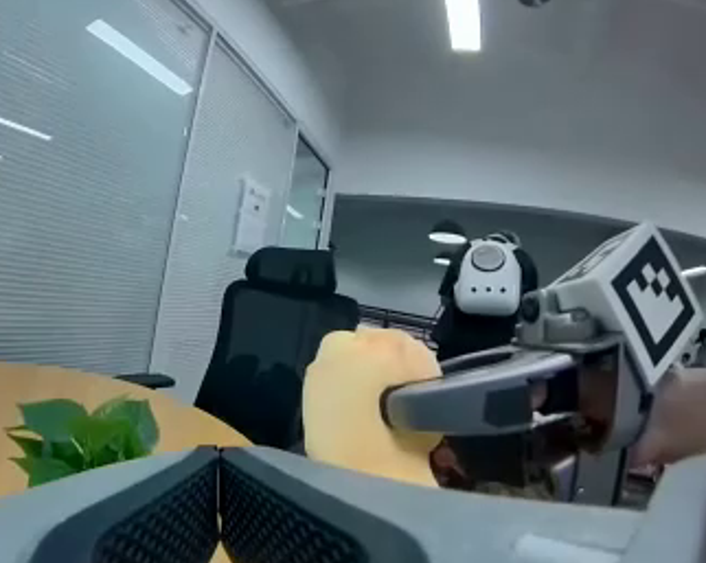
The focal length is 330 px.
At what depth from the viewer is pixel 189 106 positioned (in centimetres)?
138.2

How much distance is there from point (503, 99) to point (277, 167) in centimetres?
242.5

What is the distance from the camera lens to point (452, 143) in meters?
3.309

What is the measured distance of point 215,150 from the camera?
1.622 metres

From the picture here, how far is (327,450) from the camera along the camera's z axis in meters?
0.193

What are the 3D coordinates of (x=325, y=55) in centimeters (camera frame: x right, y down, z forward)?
(-12.3, -220.8, 297.5)

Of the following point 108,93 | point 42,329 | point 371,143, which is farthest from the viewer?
point 371,143

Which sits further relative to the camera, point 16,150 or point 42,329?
point 42,329

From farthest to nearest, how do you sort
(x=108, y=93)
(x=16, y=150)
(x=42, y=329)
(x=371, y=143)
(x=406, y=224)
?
(x=406, y=224)
(x=371, y=143)
(x=108, y=93)
(x=42, y=329)
(x=16, y=150)

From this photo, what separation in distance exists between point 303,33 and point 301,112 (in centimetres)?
77.3

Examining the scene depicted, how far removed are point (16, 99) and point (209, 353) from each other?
1580 millimetres

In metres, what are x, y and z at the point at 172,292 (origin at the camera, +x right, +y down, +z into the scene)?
(-0.847, 0.052, 1.409)

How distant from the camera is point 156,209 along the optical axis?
1.260 meters

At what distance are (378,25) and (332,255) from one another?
8.837ft

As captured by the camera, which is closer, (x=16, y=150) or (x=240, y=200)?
(x=16, y=150)

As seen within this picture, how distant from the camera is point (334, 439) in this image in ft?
0.640

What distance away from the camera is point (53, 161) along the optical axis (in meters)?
0.758

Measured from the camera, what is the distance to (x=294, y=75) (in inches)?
96.90

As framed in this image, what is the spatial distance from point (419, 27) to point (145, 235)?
115.07 inches

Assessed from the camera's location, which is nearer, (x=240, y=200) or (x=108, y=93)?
(x=108, y=93)

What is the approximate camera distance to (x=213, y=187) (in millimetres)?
1641

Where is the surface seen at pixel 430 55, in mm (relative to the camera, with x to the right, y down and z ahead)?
(879, -2118, 3009)

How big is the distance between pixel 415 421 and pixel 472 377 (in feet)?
0.123
